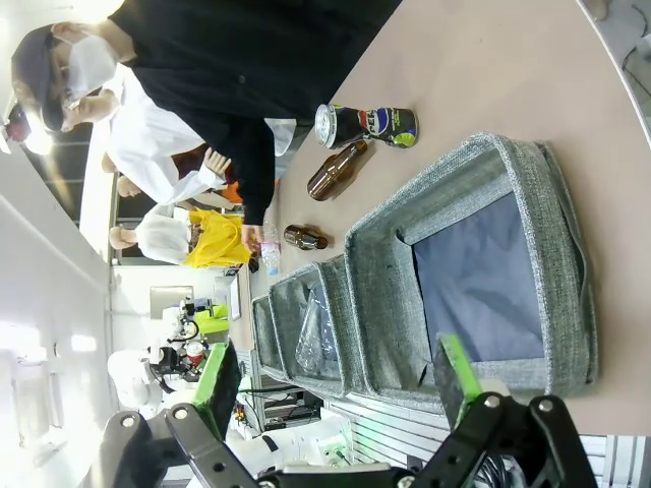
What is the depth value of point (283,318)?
~806 millimetres
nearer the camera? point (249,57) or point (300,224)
Point (249,57)
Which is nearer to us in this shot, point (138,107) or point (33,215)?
Point (138,107)
